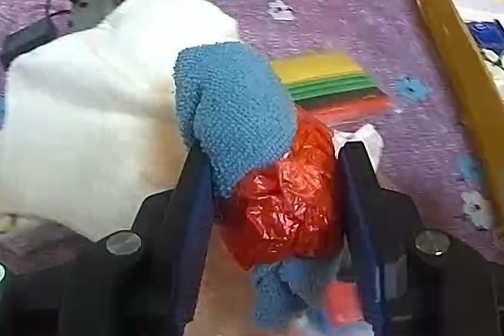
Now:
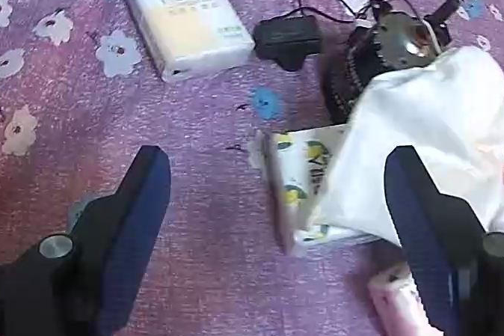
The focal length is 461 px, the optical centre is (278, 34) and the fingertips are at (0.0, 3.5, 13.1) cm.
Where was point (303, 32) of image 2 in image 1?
[38, 35]
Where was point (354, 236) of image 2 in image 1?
[44, 224]
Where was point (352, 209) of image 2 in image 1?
[29, 194]
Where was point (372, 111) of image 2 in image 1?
[23, 89]
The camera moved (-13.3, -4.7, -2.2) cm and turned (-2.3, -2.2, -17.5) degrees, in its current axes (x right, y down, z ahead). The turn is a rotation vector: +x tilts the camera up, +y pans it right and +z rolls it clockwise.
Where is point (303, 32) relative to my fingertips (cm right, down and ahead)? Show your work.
In image 1: (38, 35)
Lens distortion: too large to triangulate
Depth ~ 25.6 cm
Right of the camera = (x - centre x) * depth / focal length = (303 - 278) * 25.6 / 461 = 1.4 cm
Down from the camera = (y - centre y) * depth / focal length = (32 - 34) * 25.6 / 461 = -0.1 cm
Offset = (right, down, depth) - fingertips = (1.4, -0.1, 25.6) - (0.0, 3.5, 13.1) = (1.4, -3.6, 12.5) cm
Between the fingers? no
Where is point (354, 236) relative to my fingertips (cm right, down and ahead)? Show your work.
In image 1: (44, 224)
Lens distortion: too large to triangulate
Depth ~ 17.9 cm
Right of the camera ~ 3.2 cm
Down from the camera ~ 8.5 cm
Offset = (right, down, depth) - fingertips = (3.2, 8.5, 17.9) - (0.0, 3.5, 13.1) = (3.2, 5.0, 4.8) cm
Between the fingers? no
